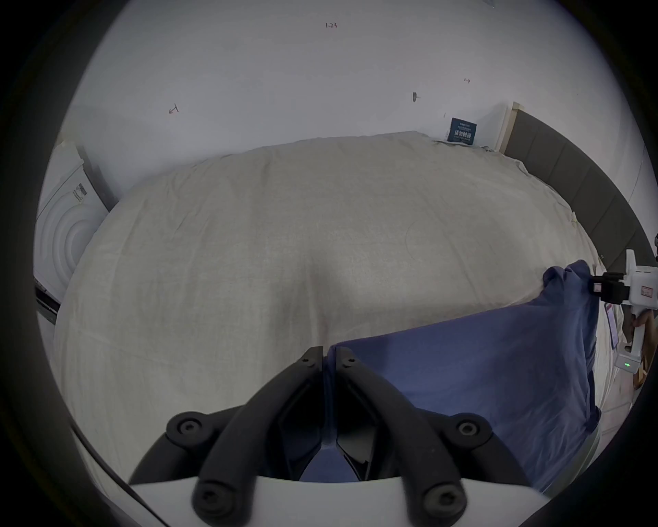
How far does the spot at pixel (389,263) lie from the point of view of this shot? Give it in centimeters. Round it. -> It's 27 centimeters away.
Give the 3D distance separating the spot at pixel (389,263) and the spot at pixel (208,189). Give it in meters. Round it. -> It comes to 0.48 meters.
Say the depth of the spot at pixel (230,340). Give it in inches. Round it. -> Roughly 8 inches.
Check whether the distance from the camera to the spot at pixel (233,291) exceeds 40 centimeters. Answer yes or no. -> No
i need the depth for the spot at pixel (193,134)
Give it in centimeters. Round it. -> That's 56 centimeters.
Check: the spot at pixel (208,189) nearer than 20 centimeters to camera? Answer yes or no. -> No
